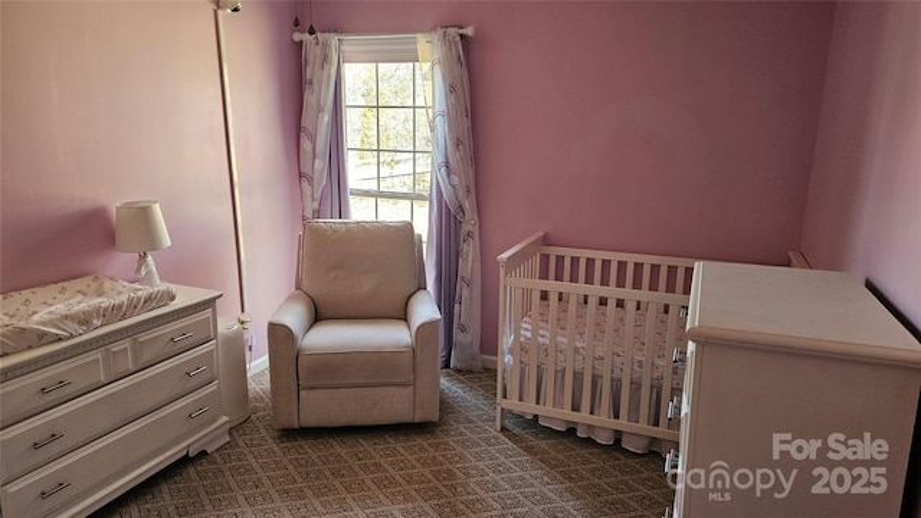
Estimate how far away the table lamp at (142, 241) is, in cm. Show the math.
Endpoints: (143, 199), (143, 285)
True size ~ 35.5 cm
Size in the image = 285 - 199 = 86 px
Focal length ~ 610 px
Depth = focal length * true size / size in the image = 610 * 35.5 / 86 = 251.8 cm
